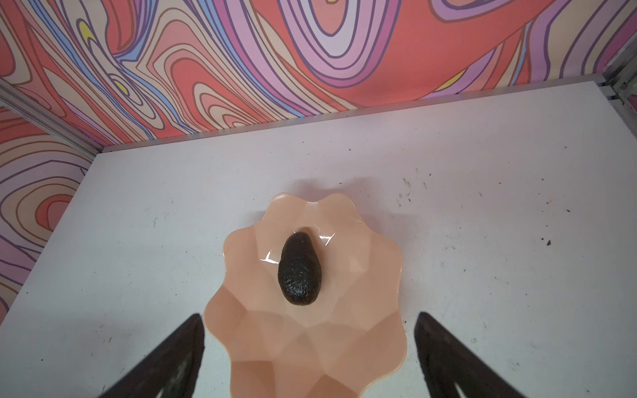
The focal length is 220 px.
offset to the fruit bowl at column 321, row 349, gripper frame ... 2.1 cm right; 20.0 cm down; 10.9 cm forward
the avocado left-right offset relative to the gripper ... 0.7 cm left
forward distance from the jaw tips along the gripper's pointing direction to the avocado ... 15.8 cm
